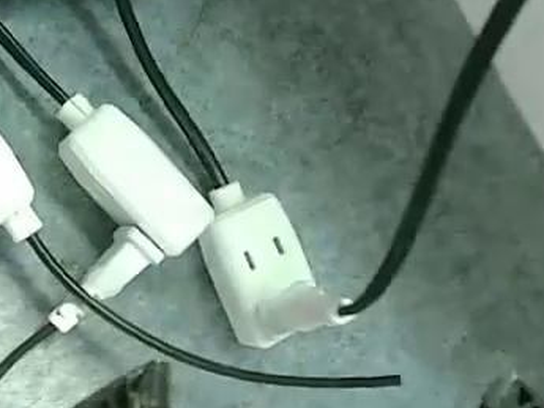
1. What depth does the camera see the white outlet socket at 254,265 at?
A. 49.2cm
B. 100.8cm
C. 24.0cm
C
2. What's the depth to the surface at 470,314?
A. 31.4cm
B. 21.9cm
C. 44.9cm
A
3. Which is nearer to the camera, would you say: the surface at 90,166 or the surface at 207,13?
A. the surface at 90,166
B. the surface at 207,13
A
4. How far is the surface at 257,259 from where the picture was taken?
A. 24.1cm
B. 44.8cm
A
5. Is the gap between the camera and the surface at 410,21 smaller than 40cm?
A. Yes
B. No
A
